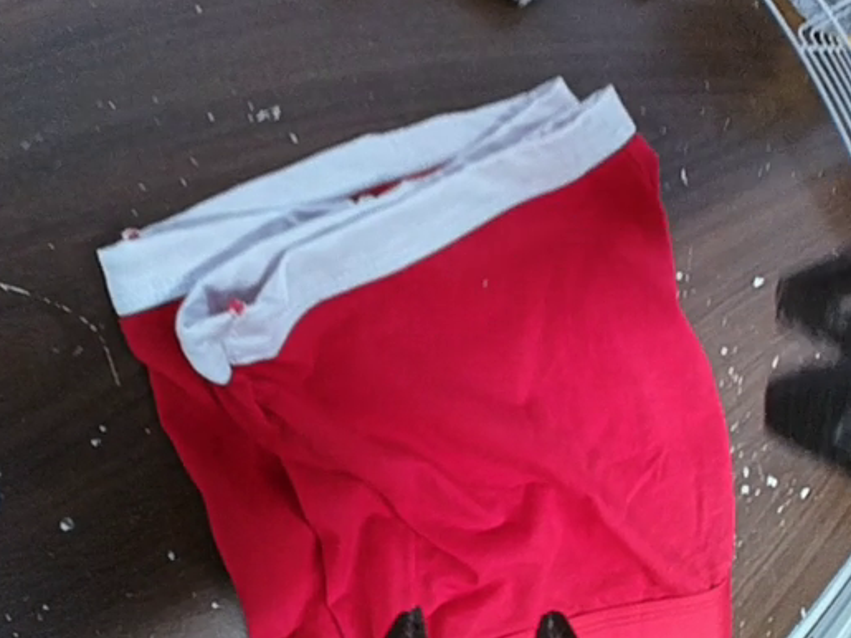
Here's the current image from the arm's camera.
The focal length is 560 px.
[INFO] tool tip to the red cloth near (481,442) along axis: 83 mm
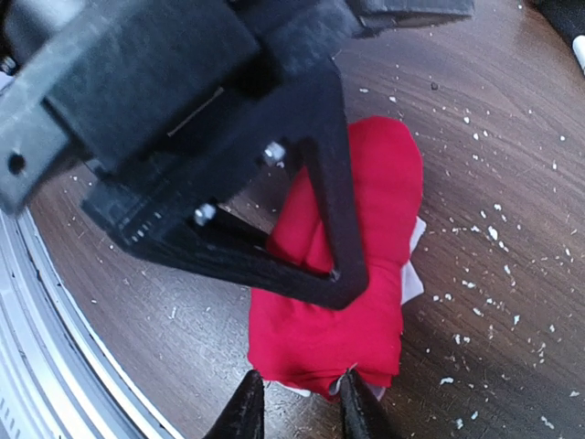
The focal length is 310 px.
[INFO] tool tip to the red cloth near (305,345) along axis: 15 mm
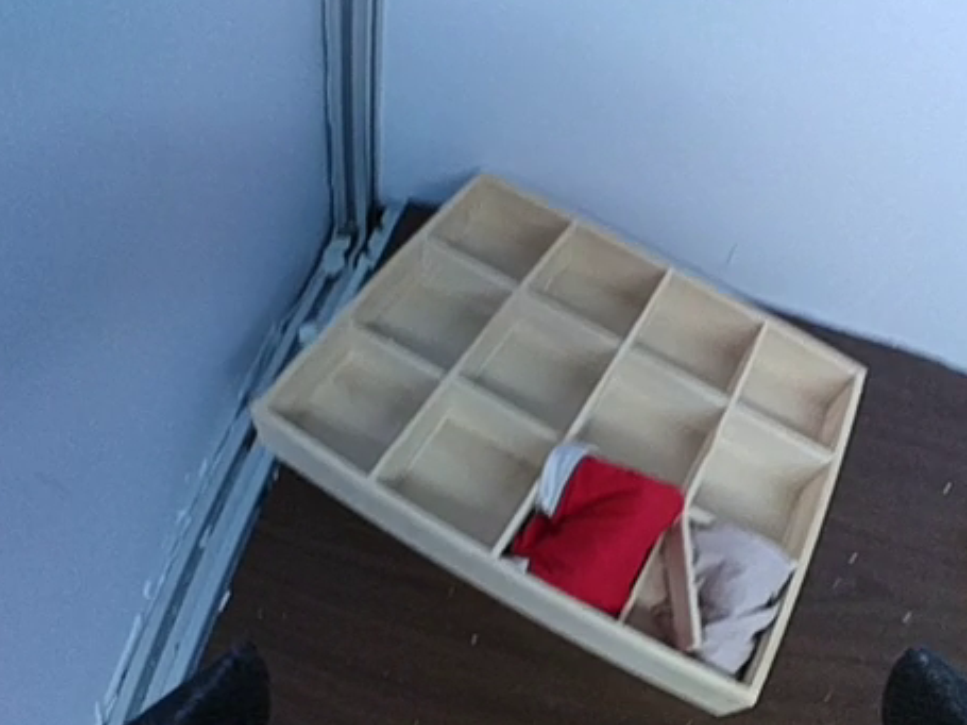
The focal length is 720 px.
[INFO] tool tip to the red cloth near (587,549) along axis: 233 mm
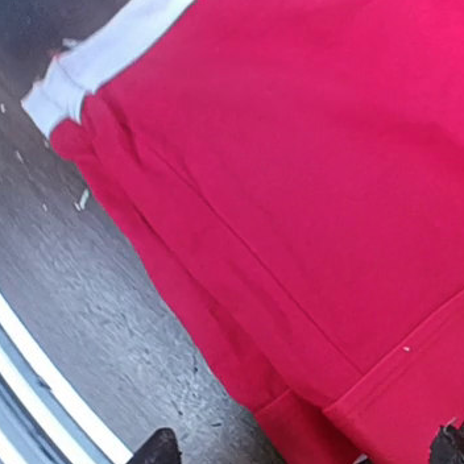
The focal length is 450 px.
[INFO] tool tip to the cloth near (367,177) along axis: 73 mm
